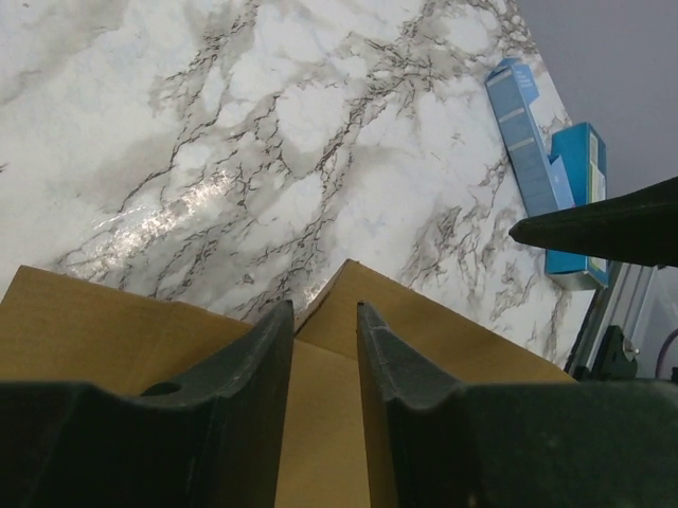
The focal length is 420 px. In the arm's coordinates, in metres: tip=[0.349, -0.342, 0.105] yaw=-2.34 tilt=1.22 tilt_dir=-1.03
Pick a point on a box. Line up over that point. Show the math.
Box: at (512, 87)
Spot straight below the gripper: (232, 330)
Gap right in the picture: about 0.252 m
Gap up in the picture: about 0.244 m
Picture right, in the arm's axes = (cos(yaw), sin(yaw)) = (cos(-2.34), sin(-2.34)) = (-0.696, -0.718)
Picture up, in the arm's axes = (-sin(yaw), cos(yaw)) = (0.718, -0.696)
Move = gap right * picture right + gap up * picture up = 0.252 * (-0.696, -0.718) + 0.244 * (0.718, -0.696) = (0.000, -0.351) m
New position = tip + move = (0.349, -0.342) + (0.000, -0.351) = (0.349, -0.693) m
Length of the move = sqrt(0.000^2 + (-0.351)^2) = 0.351 m
Lined up already (within 0.02 m)? 0.351 >= 0.02, so no
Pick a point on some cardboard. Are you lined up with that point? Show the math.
Cardboard: at (67, 328)
Spot straight below the gripper: (232, 330)
Gap right in the picture: about -0.077 m
Gap up in the picture: about -0.009 m
Picture right, in the arm's axes = (cos(yaw), sin(yaw)) = (cos(-2.34), sin(-2.34)) = (-0.696, -0.718)
Picture up, in the arm's axes = (-sin(yaw), cos(yaw)) = (0.718, -0.696)
Move = gap right * picture right + gap up * picture up = -0.077 * (-0.696, -0.718) + (-0.009) * (0.718, -0.696) = (0.047, 0.062) m
New position = tip + move = (0.349, -0.342) + (0.047, 0.062) = (0.396, -0.280) m
Length of the move = sqrt(0.047^2 + 0.062^2) = 0.078 m
Lined up (within 0.02 m)? 0.078 >= 0.02, so no
